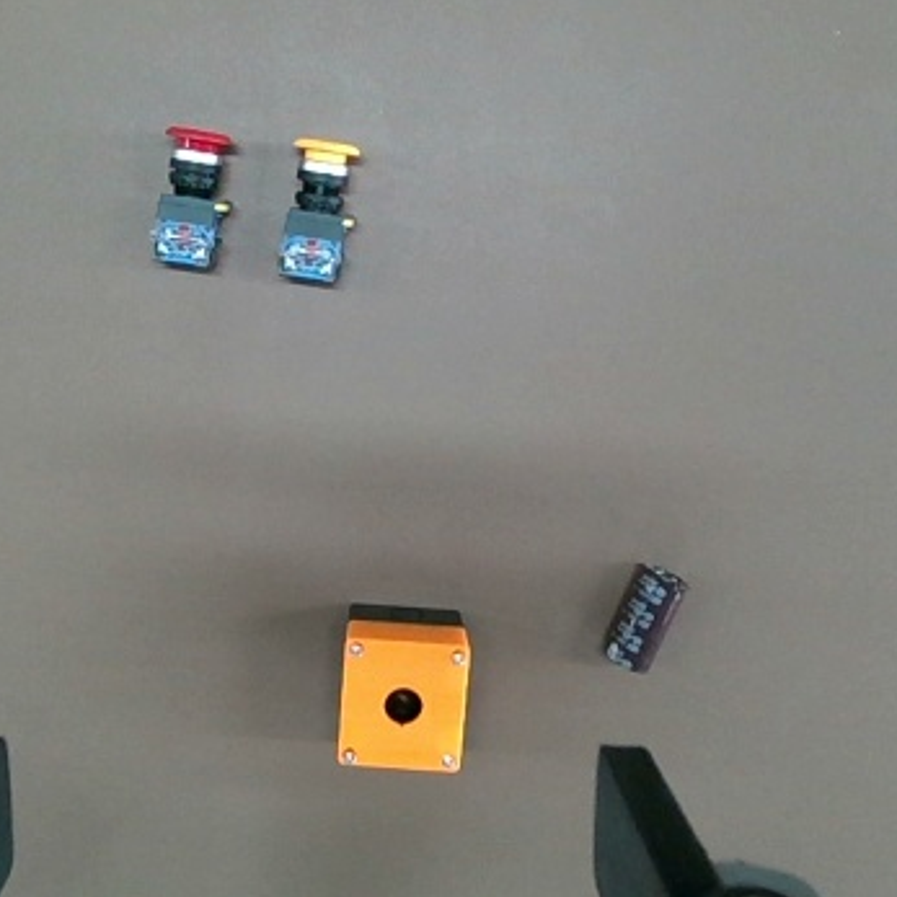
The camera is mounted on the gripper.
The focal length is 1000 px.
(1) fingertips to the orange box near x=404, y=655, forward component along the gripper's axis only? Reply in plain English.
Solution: The approach-axis offset between the TCP and the orange box near x=404, y=655 is 39.9 cm.
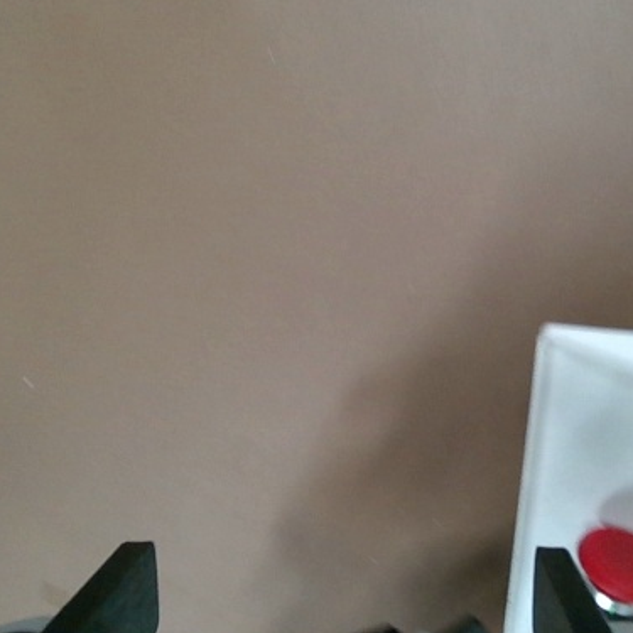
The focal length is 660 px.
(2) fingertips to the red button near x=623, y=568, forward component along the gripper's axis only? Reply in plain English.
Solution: The approach-axis offset between the TCP and the red button near x=623, y=568 is 9.2 cm.
